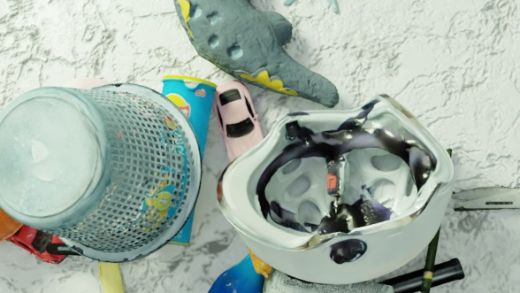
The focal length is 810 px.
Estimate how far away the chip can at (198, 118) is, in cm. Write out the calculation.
Edges: (191, 76), (173, 243)
True span across the view ≈ 21.4 cm
Span in pixels = √((191 - 173)² + (243 - 76)²) = 168 px
Depth = focal length × true span / span in pixels = 810 × 21.4 / 168 = 103.2 cm
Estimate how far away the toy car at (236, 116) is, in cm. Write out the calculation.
Edges: (228, 81), (247, 151)
True span across the view ≈ 9.4 cm
Span in pixels = √((247 - 228)² + (151 - 81)²) = 73 px
Depth = focal length × true span / span in pixels = 810 × 9.4 / 73 = 104.3 cm
